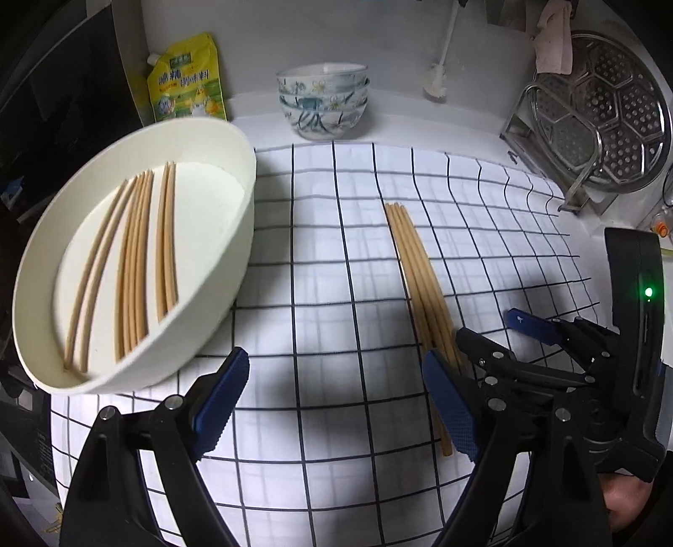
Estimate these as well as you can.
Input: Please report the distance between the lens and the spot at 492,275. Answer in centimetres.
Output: 22.6
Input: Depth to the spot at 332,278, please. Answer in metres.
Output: 0.212
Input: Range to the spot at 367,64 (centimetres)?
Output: 30.1
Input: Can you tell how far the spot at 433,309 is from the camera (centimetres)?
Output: 20.1
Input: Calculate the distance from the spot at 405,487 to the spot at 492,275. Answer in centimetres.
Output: 20.8
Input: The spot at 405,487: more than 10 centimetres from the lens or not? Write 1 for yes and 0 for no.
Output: 1
